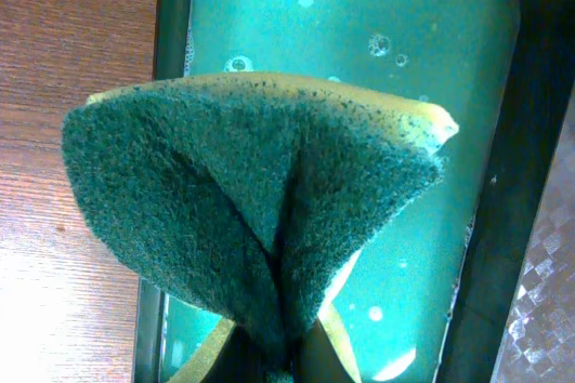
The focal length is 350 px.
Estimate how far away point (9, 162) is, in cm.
17.8
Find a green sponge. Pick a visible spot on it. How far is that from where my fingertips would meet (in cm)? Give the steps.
Where the fingertips would meet: at (277, 319), depth ≈ 9.5 cm
Green sponge: at (243, 172), depth ≈ 6.7 cm
Forward = object depth - fingertip depth = 6.7 - 9.5 = -2.8 cm
Right of the fingertips ≈ -0.6 cm
Down from the fingertips ≈ -3.8 cm
Total distance = sqrt(forward^2 + right^2 + down^2) = sqrt((-2.8)^2 + (-0.6)^2 + (-3.8)^2) = 4.8 cm
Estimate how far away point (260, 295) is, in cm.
7.1
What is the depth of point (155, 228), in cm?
7.0
